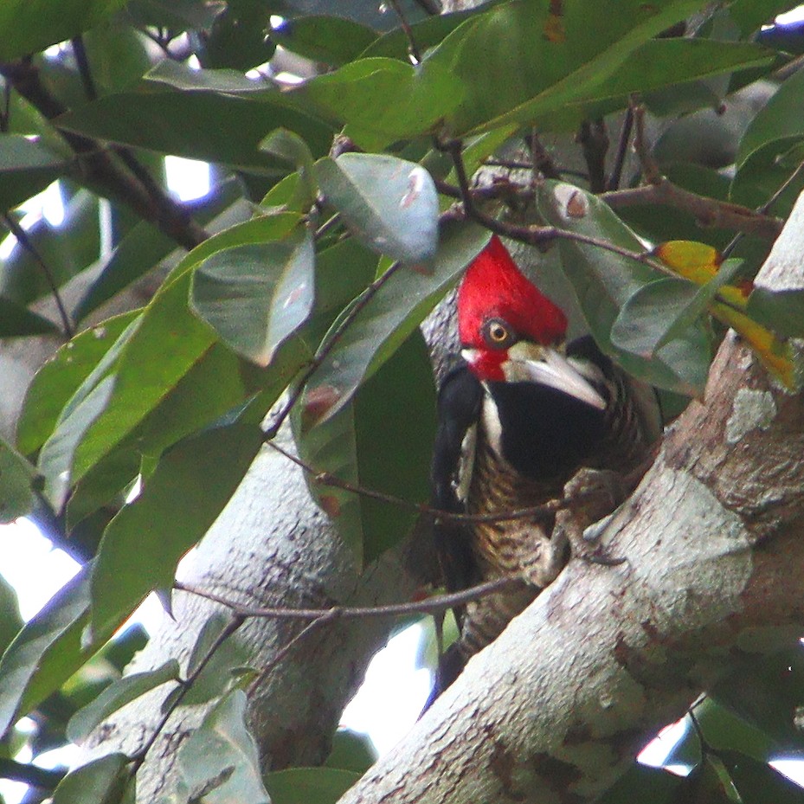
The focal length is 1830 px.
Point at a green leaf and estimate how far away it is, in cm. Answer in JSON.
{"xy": [196, 125], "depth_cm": 87.7}
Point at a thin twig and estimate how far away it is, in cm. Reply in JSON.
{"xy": [360, 613], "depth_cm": 85.0}
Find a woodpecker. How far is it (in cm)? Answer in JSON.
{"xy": [519, 440], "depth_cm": 109.7}
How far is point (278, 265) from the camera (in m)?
0.663
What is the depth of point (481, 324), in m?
1.056
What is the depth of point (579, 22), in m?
0.713
